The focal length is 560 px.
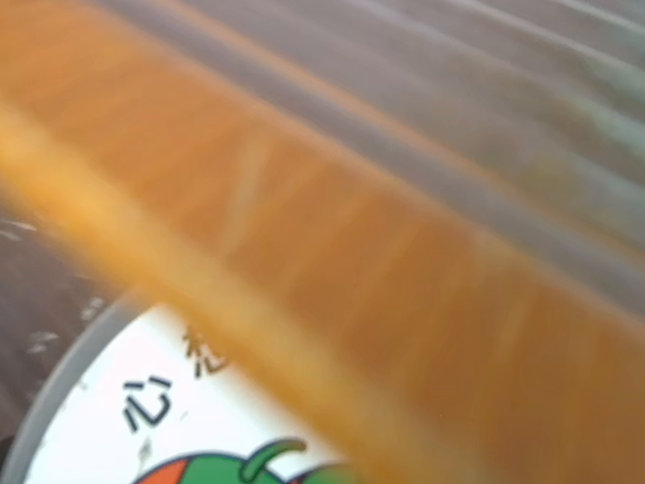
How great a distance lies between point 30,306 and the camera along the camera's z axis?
8.90 inches

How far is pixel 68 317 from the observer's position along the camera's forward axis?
0.223m

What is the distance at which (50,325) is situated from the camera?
0.222 m

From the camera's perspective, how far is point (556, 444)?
0.187 ft

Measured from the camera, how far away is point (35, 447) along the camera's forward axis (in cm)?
7.6

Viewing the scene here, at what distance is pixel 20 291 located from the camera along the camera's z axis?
0.228m
